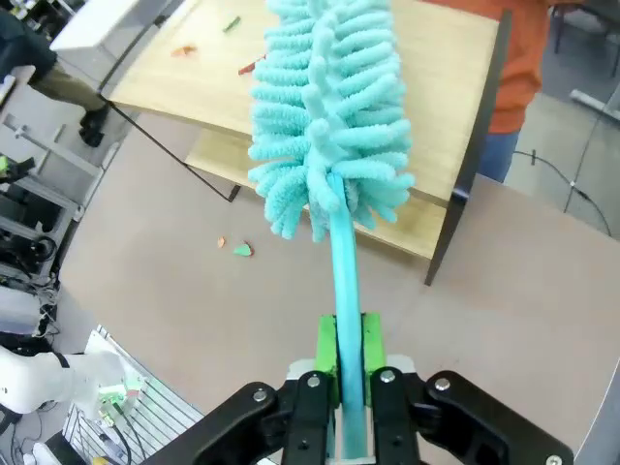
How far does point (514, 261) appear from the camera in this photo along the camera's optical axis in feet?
1.578

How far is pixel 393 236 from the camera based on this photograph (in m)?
0.388

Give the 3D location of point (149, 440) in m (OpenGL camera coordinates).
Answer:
(-0.371, -0.475, -0.700)

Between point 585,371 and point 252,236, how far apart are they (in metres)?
0.619

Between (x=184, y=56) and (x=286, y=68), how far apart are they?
241 millimetres

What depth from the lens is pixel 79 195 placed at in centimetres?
199.9

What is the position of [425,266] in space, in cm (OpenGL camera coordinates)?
(18.9, -3.8, -52.7)

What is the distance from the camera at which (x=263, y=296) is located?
60.1 centimetres

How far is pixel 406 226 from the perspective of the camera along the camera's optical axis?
1.272 ft

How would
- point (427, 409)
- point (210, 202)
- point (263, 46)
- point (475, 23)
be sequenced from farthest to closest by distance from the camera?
point (210, 202) → point (263, 46) → point (475, 23) → point (427, 409)

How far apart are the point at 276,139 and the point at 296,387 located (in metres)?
0.101

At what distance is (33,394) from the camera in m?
0.465

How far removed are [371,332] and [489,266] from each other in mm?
444

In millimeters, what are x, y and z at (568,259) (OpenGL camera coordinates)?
(419, -26, -450)

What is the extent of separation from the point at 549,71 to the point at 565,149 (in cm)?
50.1

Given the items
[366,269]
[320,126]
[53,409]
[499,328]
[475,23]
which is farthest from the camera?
[53,409]

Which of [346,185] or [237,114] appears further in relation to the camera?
[237,114]

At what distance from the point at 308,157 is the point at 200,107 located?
0.648 feet

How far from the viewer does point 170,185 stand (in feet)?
2.400

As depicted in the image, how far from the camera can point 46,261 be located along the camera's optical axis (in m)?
1.822

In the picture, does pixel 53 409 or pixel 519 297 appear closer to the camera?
pixel 519 297

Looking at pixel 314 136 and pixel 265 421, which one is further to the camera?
pixel 314 136

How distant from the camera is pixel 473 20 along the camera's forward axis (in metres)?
0.232
